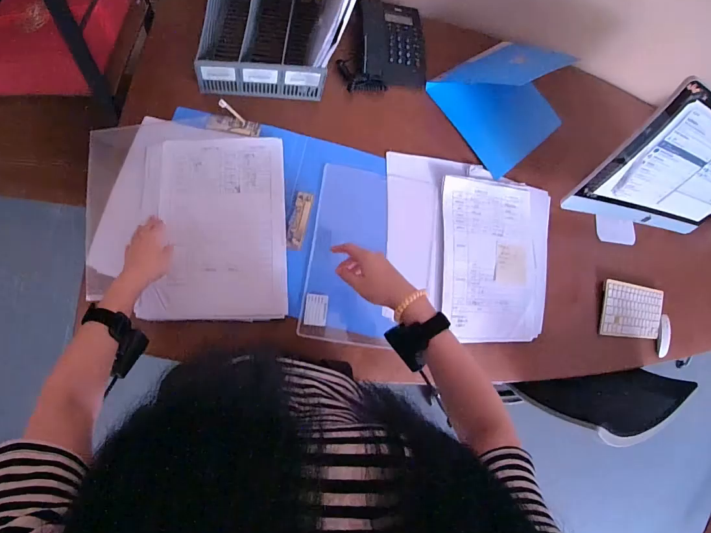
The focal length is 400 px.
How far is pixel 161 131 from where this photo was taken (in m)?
0.60

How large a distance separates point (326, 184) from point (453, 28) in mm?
462

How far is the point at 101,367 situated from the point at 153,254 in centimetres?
19.1

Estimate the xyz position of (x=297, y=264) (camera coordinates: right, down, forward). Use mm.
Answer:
(-92, -4, 632)

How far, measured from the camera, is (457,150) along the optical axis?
73.8 centimetres

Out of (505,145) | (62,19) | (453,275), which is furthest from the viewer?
(505,145)

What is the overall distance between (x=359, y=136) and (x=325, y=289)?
0.927 feet

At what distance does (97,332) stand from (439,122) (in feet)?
2.25

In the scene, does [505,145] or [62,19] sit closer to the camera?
[62,19]

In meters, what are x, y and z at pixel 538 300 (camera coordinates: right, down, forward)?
(0.365, 0.073, 0.725)

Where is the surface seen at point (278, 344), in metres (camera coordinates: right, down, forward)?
(-0.113, 0.119, 0.588)

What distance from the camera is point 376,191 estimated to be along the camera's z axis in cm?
69.0

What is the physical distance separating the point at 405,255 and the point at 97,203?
53.5cm

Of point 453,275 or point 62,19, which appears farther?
point 453,275

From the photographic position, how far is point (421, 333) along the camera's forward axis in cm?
51.6

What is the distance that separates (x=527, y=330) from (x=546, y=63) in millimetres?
588

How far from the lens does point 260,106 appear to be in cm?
65.8

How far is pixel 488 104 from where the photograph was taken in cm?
76.2

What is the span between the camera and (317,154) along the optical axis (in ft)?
2.21

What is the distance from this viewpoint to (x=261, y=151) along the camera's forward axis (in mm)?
634

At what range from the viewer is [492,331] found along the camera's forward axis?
0.69m

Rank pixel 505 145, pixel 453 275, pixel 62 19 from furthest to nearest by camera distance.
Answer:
pixel 505 145, pixel 453 275, pixel 62 19
